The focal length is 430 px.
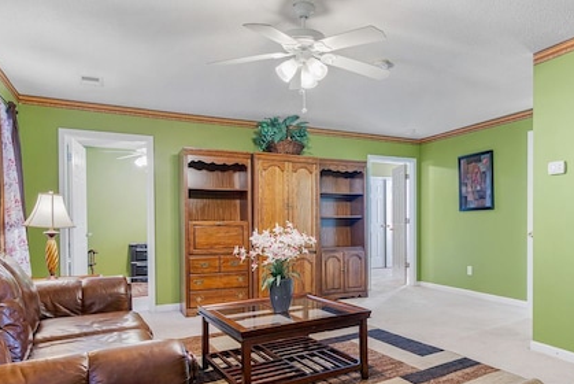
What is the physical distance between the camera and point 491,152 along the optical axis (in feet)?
17.9

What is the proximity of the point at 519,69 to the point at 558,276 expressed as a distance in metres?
1.83

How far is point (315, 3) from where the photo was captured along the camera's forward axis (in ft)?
8.77

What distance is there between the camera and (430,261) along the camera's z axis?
654 cm

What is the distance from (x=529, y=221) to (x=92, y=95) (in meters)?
5.16

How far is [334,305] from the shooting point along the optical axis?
3145mm

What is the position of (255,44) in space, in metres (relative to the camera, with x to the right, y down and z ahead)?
(-0.21, -1.07, 3.30)

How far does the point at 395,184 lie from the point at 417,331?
4257mm

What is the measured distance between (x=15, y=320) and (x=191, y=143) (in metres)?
3.52

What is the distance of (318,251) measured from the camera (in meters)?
5.70

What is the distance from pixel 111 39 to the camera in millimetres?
3379

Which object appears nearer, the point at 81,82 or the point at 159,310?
the point at 81,82

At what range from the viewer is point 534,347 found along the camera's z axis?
3.17 metres

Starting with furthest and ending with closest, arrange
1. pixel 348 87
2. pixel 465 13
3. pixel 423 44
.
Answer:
pixel 348 87 > pixel 423 44 > pixel 465 13

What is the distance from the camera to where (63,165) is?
514 centimetres

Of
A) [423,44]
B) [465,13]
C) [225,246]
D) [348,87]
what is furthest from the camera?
[225,246]

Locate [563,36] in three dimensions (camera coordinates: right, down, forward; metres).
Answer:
(2.02, -1.13, 2.95)

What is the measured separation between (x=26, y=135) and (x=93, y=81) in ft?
4.14

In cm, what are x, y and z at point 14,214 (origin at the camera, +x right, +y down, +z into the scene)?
(-232, 22, 405)

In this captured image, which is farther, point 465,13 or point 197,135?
point 197,135

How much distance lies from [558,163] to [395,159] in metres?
3.75

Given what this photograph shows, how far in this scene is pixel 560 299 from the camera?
118 inches

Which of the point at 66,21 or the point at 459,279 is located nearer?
the point at 66,21
